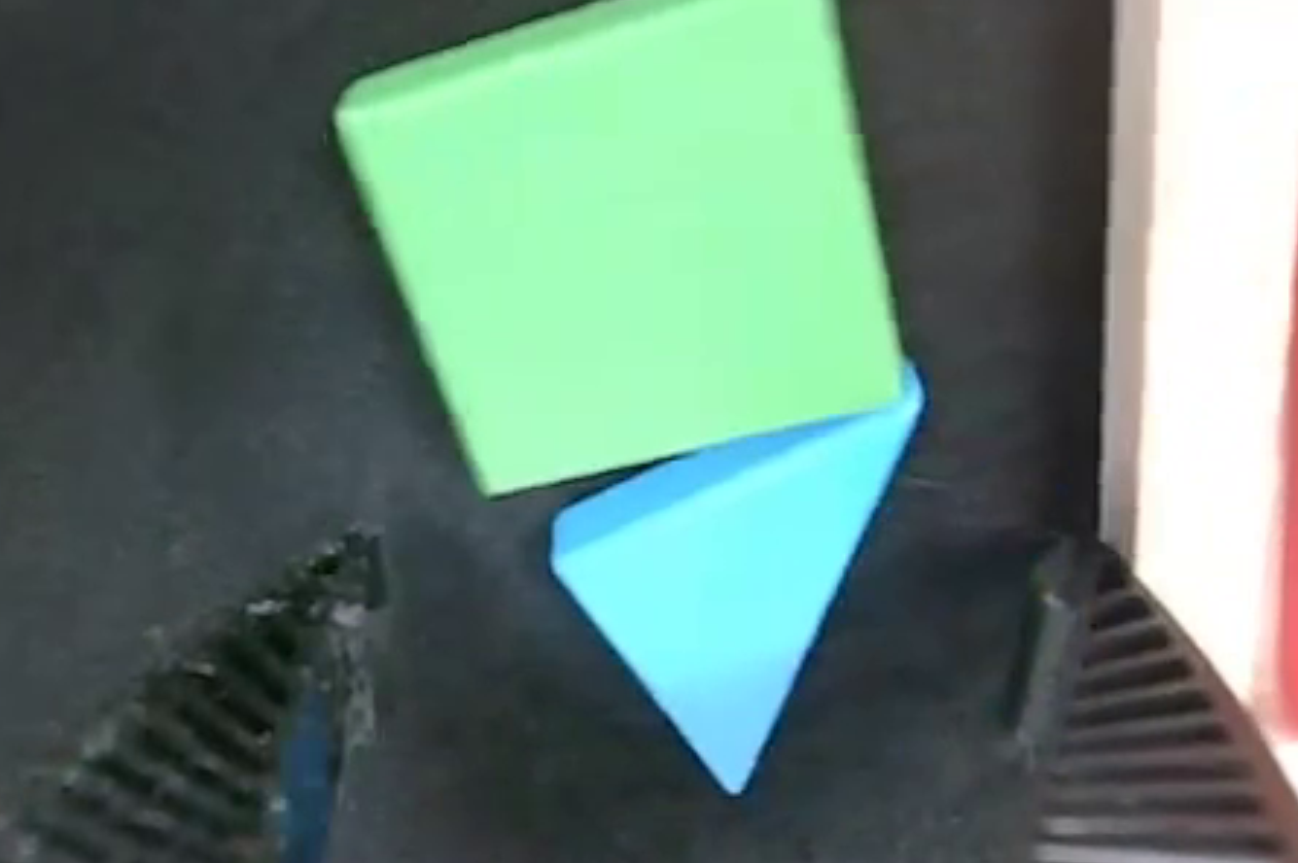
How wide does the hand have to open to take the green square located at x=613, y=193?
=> 3.6 cm
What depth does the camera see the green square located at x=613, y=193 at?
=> 9.8 cm
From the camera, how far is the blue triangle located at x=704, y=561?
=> 11.9 cm
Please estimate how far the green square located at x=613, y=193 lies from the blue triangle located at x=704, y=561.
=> 3.8 cm
